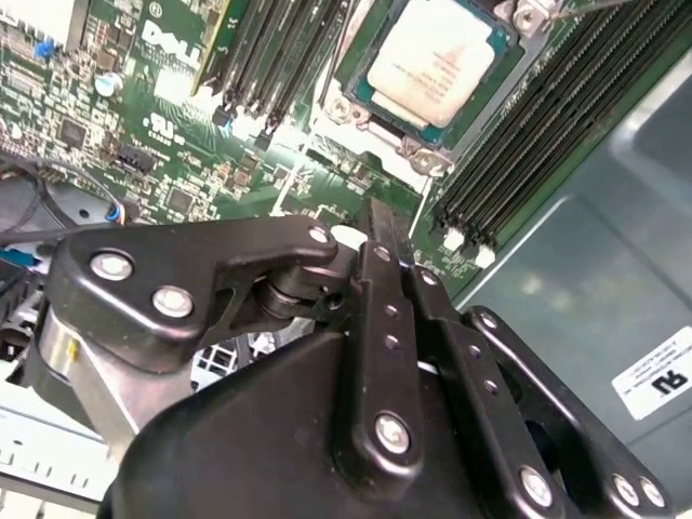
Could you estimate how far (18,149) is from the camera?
214mm

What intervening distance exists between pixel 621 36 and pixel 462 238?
0.351 ft

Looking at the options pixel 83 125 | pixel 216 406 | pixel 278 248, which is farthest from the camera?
pixel 83 125

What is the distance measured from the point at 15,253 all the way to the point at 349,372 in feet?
0.83

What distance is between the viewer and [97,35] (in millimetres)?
183

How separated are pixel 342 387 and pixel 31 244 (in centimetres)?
26.4

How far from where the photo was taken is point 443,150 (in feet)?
0.67

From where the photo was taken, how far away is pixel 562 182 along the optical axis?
0.697ft

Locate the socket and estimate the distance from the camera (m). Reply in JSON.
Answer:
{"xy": [363, 118], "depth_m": 0.197}

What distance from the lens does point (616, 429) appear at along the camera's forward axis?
0.14 meters

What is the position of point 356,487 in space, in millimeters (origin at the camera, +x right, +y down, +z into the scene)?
(2, 32, 59)

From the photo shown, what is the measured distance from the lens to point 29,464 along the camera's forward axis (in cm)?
22.0

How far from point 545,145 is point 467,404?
16.3 cm

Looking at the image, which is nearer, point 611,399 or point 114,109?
point 611,399

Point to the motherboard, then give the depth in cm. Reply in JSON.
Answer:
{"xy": [162, 140], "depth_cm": 20.9}

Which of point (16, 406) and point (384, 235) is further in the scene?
point (16, 406)

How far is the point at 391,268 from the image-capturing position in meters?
0.12

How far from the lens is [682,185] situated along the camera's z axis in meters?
0.16

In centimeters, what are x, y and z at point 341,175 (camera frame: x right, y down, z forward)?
(-0.2, -4.1, 21.7)
